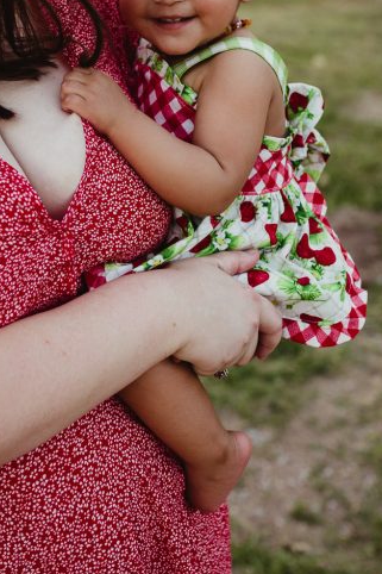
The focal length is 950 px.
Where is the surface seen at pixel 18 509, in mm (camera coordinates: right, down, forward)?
(-224, 284, 1267)

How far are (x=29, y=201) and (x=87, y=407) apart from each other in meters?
0.26

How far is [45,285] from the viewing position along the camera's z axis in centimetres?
120

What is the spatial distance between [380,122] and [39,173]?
16.7 feet

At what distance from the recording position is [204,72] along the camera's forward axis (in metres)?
1.59

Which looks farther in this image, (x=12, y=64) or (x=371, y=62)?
(x=371, y=62)

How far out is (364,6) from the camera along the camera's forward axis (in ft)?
30.3

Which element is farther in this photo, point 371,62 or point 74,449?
point 371,62

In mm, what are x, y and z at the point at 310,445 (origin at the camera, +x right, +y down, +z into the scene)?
(401, 532, 3384)

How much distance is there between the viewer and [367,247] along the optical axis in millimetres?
4538

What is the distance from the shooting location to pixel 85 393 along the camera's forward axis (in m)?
1.16

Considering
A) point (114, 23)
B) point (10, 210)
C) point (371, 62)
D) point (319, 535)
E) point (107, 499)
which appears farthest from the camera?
point (371, 62)

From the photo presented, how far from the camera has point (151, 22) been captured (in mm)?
1602

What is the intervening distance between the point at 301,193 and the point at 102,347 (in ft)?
2.36

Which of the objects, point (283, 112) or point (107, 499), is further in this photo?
point (283, 112)

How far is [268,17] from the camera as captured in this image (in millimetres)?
8419

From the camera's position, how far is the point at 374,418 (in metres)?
3.51

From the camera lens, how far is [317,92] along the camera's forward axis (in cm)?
174

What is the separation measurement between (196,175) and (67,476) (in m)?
0.47

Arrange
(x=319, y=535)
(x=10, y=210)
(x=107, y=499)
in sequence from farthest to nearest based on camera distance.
1. (x=319, y=535)
2. (x=107, y=499)
3. (x=10, y=210)

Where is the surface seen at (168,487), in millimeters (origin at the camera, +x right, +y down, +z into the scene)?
(-36, 298, 1485)

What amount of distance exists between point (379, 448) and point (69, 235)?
239 cm

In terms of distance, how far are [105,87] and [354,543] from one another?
80.9 inches
